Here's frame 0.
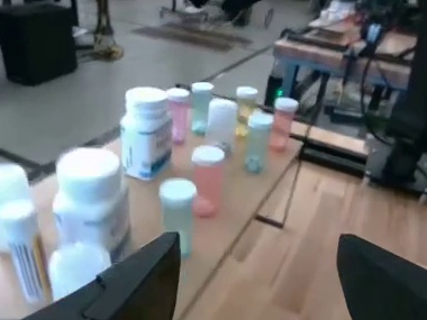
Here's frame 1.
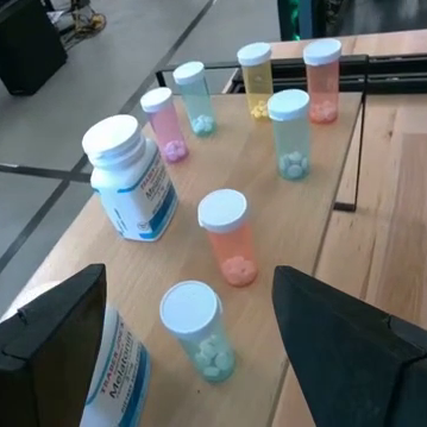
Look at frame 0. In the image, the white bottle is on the left.
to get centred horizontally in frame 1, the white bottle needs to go right.
